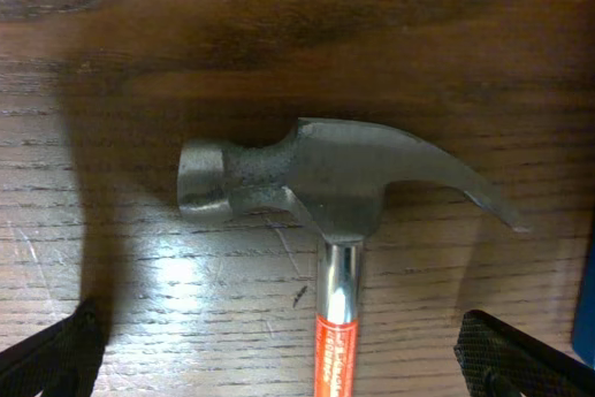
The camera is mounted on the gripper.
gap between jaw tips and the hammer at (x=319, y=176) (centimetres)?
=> About 5.0 cm
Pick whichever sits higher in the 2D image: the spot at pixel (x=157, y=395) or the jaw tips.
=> The jaw tips
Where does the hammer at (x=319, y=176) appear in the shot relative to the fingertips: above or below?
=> Above
